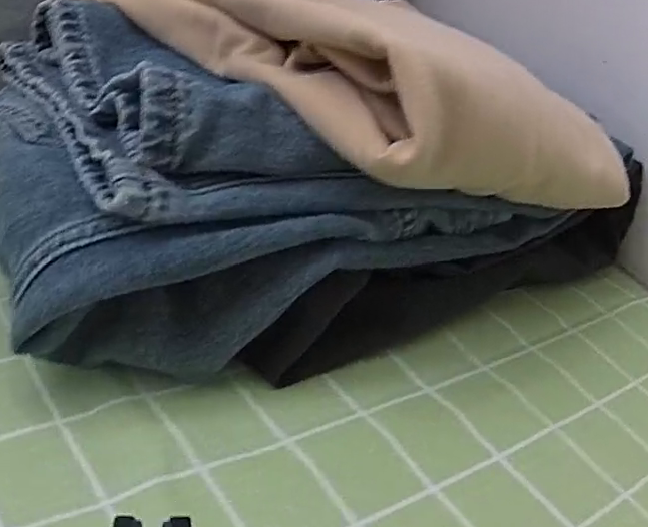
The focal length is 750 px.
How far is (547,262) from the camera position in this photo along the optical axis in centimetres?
41.7

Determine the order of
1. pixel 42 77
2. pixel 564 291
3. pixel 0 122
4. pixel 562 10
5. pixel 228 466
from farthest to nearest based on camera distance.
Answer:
pixel 562 10 > pixel 564 291 > pixel 42 77 > pixel 0 122 > pixel 228 466

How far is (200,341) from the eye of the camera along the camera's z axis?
0.962 ft

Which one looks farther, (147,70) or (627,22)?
(627,22)

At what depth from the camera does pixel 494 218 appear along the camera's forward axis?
1.224ft

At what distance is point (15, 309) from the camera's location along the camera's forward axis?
0.874 ft

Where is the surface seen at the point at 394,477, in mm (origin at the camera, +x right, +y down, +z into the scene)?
(29, 81, 278)

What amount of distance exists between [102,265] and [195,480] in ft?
0.279

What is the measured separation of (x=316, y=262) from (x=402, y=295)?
0.213 ft

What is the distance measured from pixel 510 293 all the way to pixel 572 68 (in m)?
0.176

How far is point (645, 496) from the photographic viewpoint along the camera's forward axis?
0.955 feet

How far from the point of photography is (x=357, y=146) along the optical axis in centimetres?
28.2

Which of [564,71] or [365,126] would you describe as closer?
[365,126]

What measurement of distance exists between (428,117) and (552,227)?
0.168m

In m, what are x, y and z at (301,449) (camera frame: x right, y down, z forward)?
(-0.007, 0.071, 0.282)

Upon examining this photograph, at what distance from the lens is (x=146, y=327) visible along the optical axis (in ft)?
0.940

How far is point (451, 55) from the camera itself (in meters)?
0.285

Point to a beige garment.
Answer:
(394, 93)
